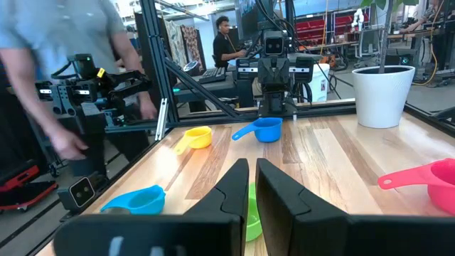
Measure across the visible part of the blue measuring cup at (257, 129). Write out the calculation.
Physical size ≈ 10.3 cm
Endpoints: (240, 129), (281, 129)
Size in pixels = 281 − 240 = 41 px
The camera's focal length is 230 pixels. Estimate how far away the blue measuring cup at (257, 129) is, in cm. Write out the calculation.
Distance from the camera = focal length × physical size ÷ size in pixels = 230 × 10.3 ÷ 41 = 57.8 cm
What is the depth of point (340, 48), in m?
4.831
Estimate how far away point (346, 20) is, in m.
4.638
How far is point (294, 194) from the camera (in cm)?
7.0
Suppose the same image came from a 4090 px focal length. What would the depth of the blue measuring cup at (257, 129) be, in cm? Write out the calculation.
Distance from the camera = focal length × physical size ÷ size in pixels = 4090 × 10.3 ÷ 41 = 1027.5 cm
